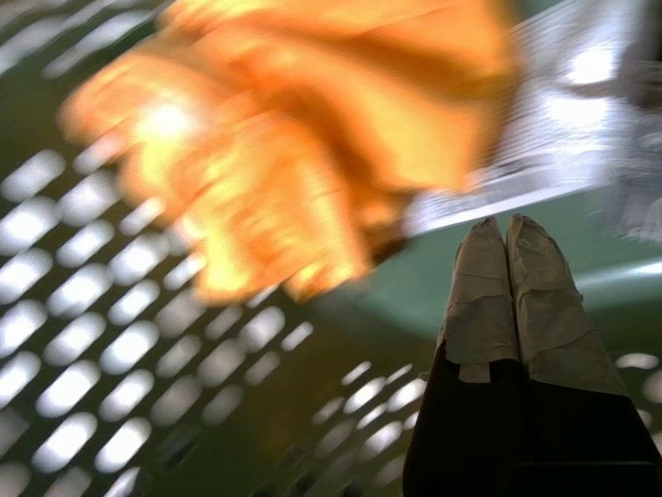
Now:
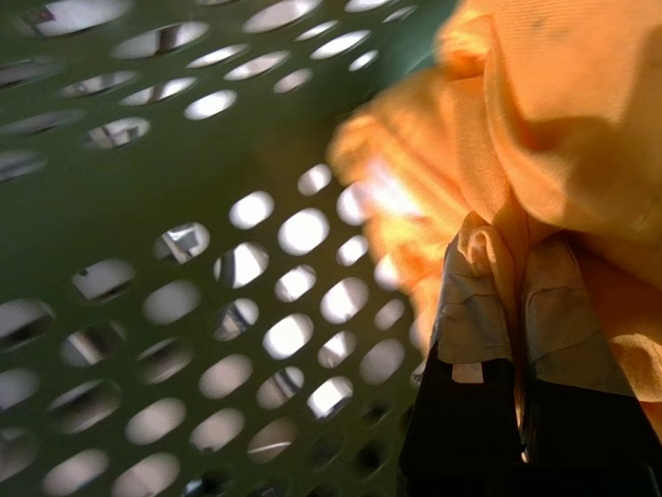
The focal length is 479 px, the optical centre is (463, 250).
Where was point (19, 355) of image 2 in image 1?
out of view
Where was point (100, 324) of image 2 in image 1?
out of view
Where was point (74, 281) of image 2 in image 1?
out of view
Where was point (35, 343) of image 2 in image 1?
out of view
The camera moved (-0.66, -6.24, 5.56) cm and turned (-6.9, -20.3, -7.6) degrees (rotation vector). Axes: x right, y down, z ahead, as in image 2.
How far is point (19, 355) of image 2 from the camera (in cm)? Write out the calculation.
In image 1: out of view, so can't triangulate
Depth ~ 16.9 cm
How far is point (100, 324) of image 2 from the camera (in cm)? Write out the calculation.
In image 1: out of view, so can't triangulate
Depth ~ 18.2 cm
